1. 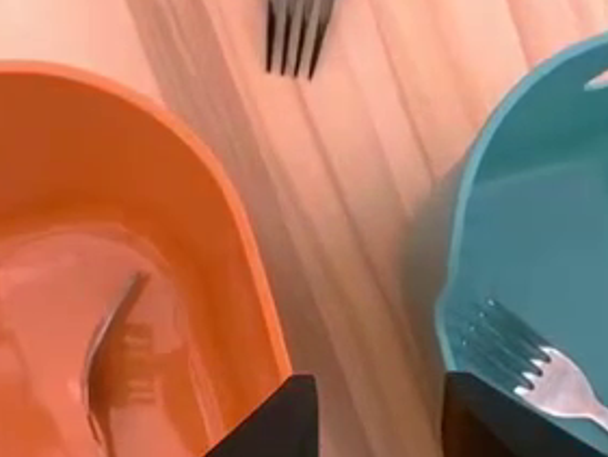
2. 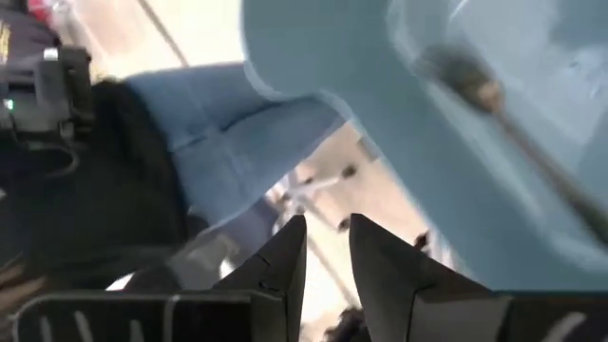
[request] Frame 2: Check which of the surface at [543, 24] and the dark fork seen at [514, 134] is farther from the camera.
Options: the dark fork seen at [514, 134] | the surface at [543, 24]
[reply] the dark fork seen at [514, 134]
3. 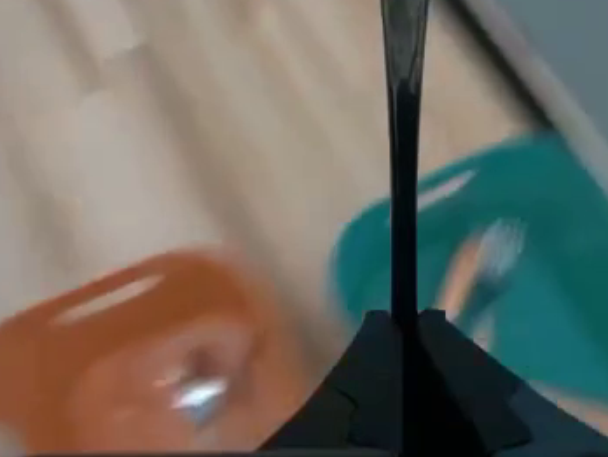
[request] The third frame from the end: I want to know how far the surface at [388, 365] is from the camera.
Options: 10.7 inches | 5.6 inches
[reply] 10.7 inches
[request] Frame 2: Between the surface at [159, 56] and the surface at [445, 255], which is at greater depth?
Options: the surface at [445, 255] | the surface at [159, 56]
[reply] the surface at [159, 56]
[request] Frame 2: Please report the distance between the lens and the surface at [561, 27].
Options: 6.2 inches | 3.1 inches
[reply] 6.2 inches
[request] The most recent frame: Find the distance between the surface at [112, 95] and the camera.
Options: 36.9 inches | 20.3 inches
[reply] 20.3 inches
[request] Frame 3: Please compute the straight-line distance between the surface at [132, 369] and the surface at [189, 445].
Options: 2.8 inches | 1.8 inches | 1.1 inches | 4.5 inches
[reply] 2.8 inches
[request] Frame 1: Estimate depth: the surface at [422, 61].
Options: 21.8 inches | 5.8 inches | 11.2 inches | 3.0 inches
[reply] 11.2 inches
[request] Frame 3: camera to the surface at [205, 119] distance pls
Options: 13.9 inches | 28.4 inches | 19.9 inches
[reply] 19.9 inches
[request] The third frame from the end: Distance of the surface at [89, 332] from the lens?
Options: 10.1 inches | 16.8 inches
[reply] 10.1 inches
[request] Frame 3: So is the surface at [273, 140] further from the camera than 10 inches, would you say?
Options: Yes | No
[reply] Yes
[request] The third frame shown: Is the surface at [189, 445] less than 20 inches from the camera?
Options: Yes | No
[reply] Yes
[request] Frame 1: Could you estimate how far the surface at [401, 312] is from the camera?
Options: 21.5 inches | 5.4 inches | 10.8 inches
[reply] 10.8 inches
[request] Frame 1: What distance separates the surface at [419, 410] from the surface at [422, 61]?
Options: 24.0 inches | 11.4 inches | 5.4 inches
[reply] 5.4 inches
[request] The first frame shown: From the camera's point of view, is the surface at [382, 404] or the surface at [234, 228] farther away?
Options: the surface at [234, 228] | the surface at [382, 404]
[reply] the surface at [382, 404]
